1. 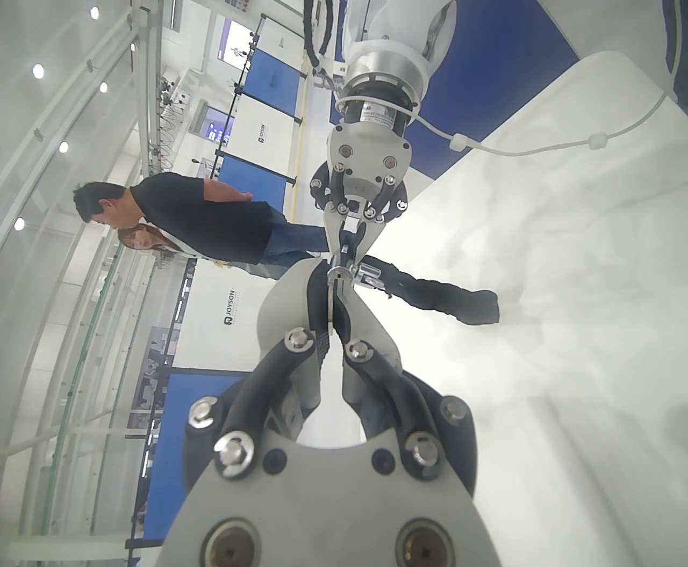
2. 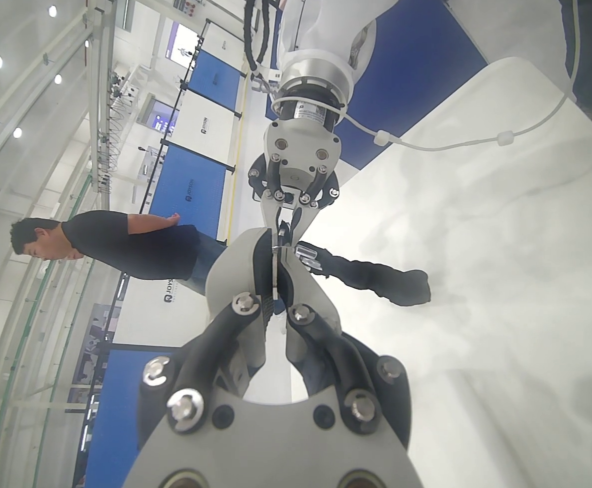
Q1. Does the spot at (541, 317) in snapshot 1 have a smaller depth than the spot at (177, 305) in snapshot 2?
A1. Yes.

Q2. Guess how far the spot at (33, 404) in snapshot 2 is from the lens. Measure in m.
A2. 3.22 meters.

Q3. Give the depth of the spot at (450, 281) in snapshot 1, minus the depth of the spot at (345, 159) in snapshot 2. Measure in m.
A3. -0.34 meters.

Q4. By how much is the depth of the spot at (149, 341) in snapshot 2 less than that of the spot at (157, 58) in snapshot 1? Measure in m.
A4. 2.36 meters.

